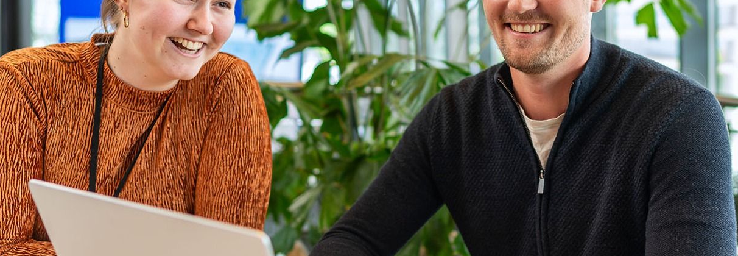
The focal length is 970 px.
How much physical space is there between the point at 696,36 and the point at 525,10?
2887 mm

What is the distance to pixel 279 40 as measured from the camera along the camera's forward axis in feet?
16.9

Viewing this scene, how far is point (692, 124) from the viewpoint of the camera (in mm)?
1397

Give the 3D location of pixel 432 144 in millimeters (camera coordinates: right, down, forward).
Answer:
(110, 28, 1672)

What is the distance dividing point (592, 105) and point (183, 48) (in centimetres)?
70

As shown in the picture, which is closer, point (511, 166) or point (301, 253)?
point (511, 166)

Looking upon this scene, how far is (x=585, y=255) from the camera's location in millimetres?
1499

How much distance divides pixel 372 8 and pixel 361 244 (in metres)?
1.42

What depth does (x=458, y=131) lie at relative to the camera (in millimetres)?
1671

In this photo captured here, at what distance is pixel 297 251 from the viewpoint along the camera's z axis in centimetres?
367

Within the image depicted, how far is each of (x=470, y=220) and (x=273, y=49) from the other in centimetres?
341

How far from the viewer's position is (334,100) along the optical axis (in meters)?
2.92

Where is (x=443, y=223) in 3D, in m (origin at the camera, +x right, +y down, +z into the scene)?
(0.20, 0.26, 2.63)

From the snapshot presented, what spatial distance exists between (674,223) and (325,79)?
5.61 feet

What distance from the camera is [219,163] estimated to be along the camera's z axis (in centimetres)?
167

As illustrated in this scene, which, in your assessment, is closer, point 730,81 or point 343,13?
point 343,13

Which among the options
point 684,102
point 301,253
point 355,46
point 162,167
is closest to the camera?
point 684,102

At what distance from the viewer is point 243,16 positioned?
3064 millimetres

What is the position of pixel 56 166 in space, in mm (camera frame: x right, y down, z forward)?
(-515, 64, 1634)

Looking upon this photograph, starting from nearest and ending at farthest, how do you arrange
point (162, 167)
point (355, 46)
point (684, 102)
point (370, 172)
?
1. point (684, 102)
2. point (162, 167)
3. point (370, 172)
4. point (355, 46)

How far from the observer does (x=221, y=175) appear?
5.43 feet

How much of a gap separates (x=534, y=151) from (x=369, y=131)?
1490 mm

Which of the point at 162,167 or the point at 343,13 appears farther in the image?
the point at 343,13
